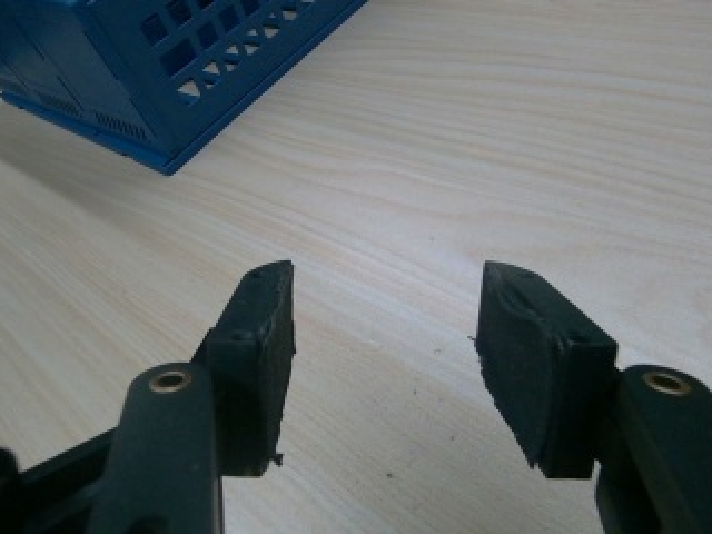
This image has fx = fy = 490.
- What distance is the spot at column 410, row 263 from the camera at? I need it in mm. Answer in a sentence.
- The spot at column 410, row 263 appears at a camera distance of 194 millimetres.
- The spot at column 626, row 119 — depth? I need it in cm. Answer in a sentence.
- Along the camera's viewing axis, the spot at column 626, row 119 is 21.4 centimetres out.
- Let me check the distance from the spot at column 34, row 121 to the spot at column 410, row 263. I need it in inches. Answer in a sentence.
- A string stretched from the spot at column 34, row 121 to the spot at column 410, row 263 would measure 13.0 inches.
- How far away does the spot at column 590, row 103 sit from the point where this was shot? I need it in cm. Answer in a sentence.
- In this image, the depth of the spot at column 590, row 103 is roughly 22.5 centimetres.
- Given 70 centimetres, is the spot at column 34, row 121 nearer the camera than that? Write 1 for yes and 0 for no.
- 1
